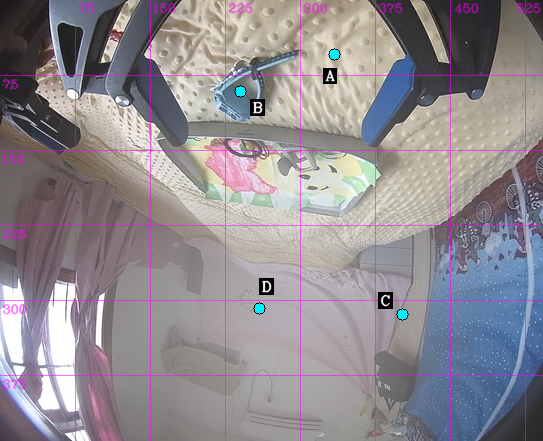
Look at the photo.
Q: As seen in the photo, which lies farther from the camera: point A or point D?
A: point D
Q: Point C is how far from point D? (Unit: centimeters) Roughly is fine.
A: 119
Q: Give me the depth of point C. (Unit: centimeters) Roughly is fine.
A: 118
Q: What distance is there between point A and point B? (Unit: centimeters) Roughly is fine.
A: 12
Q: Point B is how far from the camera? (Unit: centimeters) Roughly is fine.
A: 23
